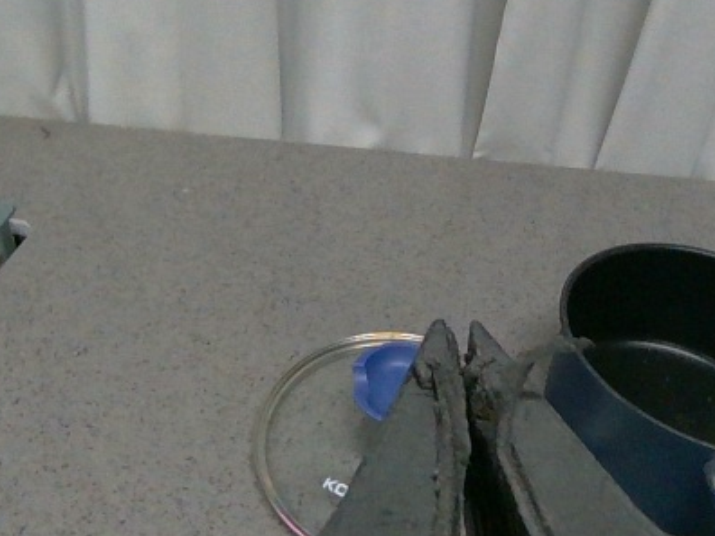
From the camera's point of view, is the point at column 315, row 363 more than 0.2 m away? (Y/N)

Y

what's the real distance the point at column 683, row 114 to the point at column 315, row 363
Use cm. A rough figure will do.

approximately 44 cm

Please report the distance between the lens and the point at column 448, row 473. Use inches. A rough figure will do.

approximately 3 in

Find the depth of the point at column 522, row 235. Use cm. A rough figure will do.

approximately 62 cm

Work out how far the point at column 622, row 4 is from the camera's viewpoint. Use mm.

approximately 627 mm

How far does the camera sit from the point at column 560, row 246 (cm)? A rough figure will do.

approximately 61 cm

